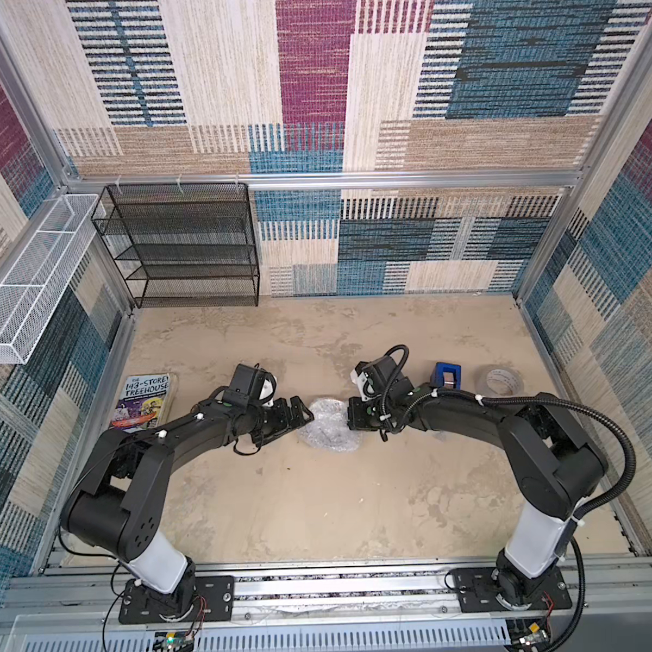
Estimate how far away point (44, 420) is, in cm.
87.9
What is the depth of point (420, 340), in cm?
113.7
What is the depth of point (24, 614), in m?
0.739
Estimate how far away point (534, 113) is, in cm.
86.6
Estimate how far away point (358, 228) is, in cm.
109.7
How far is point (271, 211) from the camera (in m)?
1.049
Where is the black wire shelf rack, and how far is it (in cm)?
(170, 244), 112.1 cm
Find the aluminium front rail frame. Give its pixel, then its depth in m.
(270, 610), 0.739 m
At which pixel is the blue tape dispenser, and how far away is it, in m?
(439, 369), 0.999 m
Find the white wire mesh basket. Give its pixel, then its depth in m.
(14, 319), 0.729 m
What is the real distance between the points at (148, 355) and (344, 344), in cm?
53.8
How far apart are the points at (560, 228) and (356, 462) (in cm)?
79.3
